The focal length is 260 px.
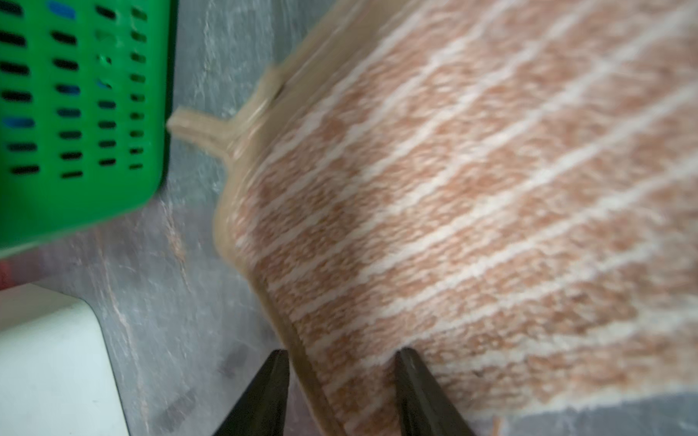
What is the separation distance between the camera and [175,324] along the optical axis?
166mm

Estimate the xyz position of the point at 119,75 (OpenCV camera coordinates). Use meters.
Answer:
(-0.091, -0.053, 0.099)

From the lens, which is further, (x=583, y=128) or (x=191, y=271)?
(x=191, y=271)

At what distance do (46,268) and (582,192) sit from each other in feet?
1.378

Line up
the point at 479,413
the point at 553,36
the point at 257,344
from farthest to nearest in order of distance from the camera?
1. the point at 257,344
2. the point at 479,413
3. the point at 553,36

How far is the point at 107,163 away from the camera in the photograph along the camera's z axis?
107 millimetres

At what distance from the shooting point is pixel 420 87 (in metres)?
0.075

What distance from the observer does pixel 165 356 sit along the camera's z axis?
0.180m

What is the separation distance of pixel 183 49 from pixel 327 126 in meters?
0.087

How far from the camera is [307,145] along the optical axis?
9.6cm

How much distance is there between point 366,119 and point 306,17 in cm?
4.2

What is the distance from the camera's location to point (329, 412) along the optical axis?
0.111m

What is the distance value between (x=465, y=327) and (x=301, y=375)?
0.076 metres

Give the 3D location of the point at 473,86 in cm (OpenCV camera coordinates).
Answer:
(3.4, -3.3, 7.0)

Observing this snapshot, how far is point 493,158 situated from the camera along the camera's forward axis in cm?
7.0

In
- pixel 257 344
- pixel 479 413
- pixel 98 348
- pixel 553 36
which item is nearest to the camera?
pixel 553 36

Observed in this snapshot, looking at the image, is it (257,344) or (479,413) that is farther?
(257,344)

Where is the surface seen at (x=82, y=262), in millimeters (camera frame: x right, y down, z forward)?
(-228, 35, 214)

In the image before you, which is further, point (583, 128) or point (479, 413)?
point (479, 413)

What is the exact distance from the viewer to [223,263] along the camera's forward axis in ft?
0.437

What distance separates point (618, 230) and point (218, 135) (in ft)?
0.464

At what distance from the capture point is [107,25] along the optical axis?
0.090m
